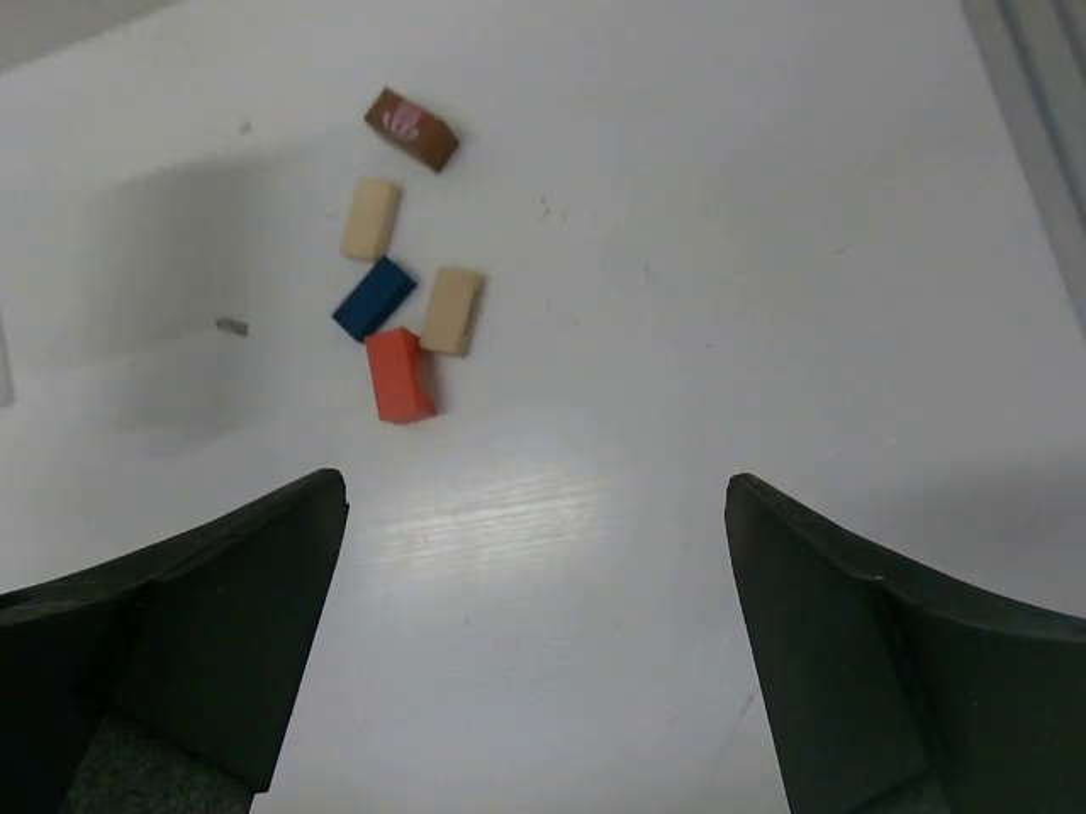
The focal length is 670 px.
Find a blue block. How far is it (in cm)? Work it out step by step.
Location: (386, 287)
Edges: (348, 331), (399, 270)
Apparent size = sqrt((399 - 348)^2 + (331 - 270)^2) = 80 px
True size ≈ 5.7 cm
Distance = focal length * true size / apparent size = 670 * 5.7 / 80 = 47.7 cm
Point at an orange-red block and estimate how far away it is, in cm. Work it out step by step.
Location: (404, 402)
Edges: (387, 332), (409, 420)
Apparent size = sqrt((409 - 387)^2 + (420 - 332)^2) = 91 px
True size ≈ 6.2 cm
Distance = focal length * true size / apparent size = 670 * 6.2 / 91 = 45.6 cm
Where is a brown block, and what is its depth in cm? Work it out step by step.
Location: (401, 122)
Edges: (374, 105), (452, 154)
Apparent size = sqrt((452 - 374)^2 + (154 - 105)^2) = 92 px
True size ≈ 6.5 cm
Distance = focal length * true size / apparent size = 670 * 6.5 / 92 = 47.3 cm
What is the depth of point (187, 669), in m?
0.088
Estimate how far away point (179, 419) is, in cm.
51.1
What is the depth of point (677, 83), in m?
0.460
